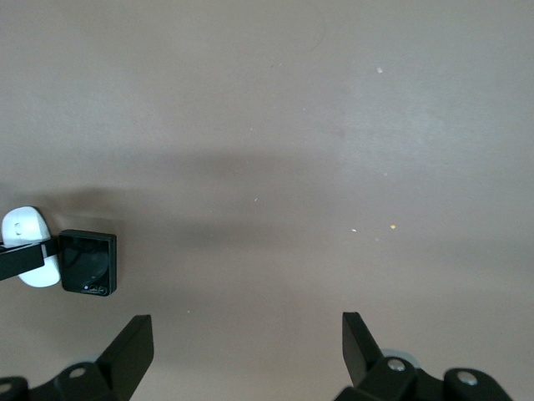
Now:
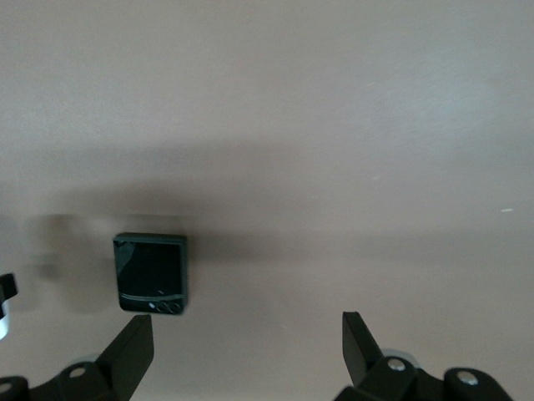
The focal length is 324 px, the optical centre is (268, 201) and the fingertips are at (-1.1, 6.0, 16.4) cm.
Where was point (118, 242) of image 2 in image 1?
[66, 237]
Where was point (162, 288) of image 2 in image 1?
[95, 275]
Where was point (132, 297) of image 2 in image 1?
[73, 281]
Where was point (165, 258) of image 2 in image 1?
[98, 251]
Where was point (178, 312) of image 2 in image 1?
[105, 293]
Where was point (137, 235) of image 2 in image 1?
[80, 232]
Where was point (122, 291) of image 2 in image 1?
[66, 276]
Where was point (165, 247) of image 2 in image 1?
[98, 243]
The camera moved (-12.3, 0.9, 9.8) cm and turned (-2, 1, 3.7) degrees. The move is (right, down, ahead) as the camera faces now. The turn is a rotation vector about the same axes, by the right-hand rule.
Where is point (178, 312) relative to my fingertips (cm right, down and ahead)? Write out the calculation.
Match in image 1: (105, 293)
Lens distortion: small
Without the rotation = (105, 293) rotated by (2, -1, -3.7) degrees = (105, 292)
Disparity in x = 105 − 178 = -73 px
Pixels from centre = 105 − 268 = -163 px
Depth = (focal length × move right − pixels from centre × move ahead) ÷ disparity = (324 × (-12.3) − (-163) × 9.8) ÷ (-73) = (-3985.2 − (-1597.4)) ÷ (-73) = -2387.8 ÷ (-73) = 32.7 cm
Right of the camera = (x − centre x) × depth ÷ focal length = (178 − 268) × 32.7 ÷ 324 = -9.1 cm
Down from the camera = (y − centre y) × depth ÷ focal length = (312 − 201) × 32.7 ÷ 324 = 11.2 cm
From the fingertips = (right, down, depth) − fingertips = (-9.1, 11.2, 32.7) − (-1.1, 6.0, 16.4) = (-8.0, 5.2, 16.3) cm
Between the fingers? no
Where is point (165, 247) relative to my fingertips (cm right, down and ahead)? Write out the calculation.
Match in image 1: (98, 243)
Lens distortion: small
Without the rotation = (98, 243) rotated by (2, -1, -3.7) degrees = (94, 243)
Disparity in x = 94 − 165 = -71 px
Pixels from centre = 94 − 268 = -174 px
Depth = (focal length × move right − pixels from centre × move ahead) ÷ disparity = (324 × (-12.3) − (-174) × 9.8) ÷ (-71) = (-3985.2 − (-1705.2)) ÷ (-71) = -2280 ÷ (-71) = 32.1 cm
Right of the camera = (x − centre x) × depth ÷ focal length = (165 − 268) × 32.1 ÷ 324 = -10.2 cm
Down from the camera = (y − centre y) × depth ÷ focal length = (247 − 201) × 32.1 ÷ 324 = 4.6 cm
From the fingertips = (right, down, depth) − fingertips = (-10.2, 4.6, 32.1) − (-1.1, 6.0, 16.4) = (-9.1, -1.4, 15.7) cm
Between the fingers? no
